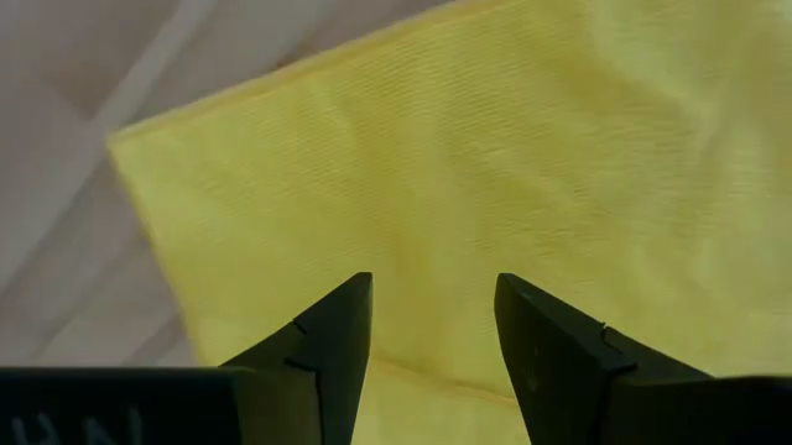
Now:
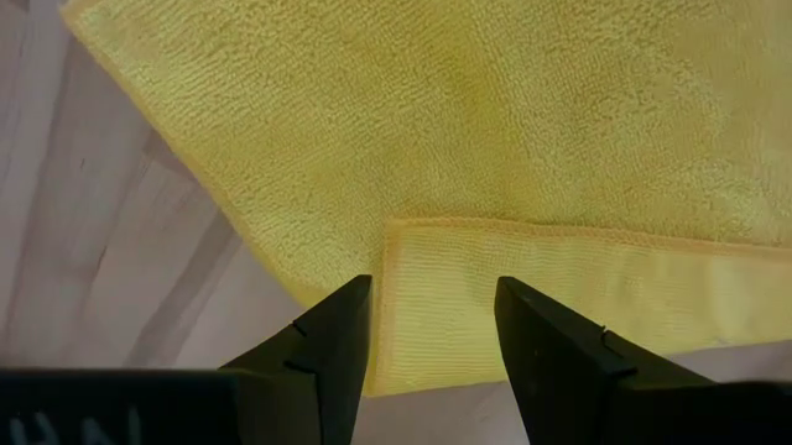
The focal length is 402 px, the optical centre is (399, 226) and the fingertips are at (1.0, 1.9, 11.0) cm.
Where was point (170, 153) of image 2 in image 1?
[153, 259]
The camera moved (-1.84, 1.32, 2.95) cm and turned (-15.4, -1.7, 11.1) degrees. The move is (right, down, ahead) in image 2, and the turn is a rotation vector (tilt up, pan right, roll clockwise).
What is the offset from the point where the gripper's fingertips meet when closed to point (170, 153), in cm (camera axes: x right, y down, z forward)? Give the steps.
Match in image 1: (153, 259)
Lens distortion: small
Corrected for the turn = (153, 259) rotated by (15.4, 1.7, -11.1) degrees = (170, 196)
Disparity in y = 196 - 153 = 43 px
Pixels from centre = 196 - 226 = -30 px
Depth = (focal length × move down - pixels from centre × move ahead) / disparity = (402 × 1.32 - (-30) × 2.95) / 43 = (530.64 - (-88.5)) / 43 = 619.14 / 43 = 14.4 cm
Right of the camera = (x - centre x) × depth / focal length = (170 - 399) × 14.4 / 402 = -8.2 cm
Down from the camera = (y - centre y) × depth / focal length = (153 - 226) × 14.4 / 402 = -2.6 cm
From the fingertips = (right, down, depth) - fingertips = (-8.2, -2.6, 14.4) - (1.0, 1.9, 11.0) = (-9.2, -4.5, 3.4) cm
Is that point where the fingertips would close? no
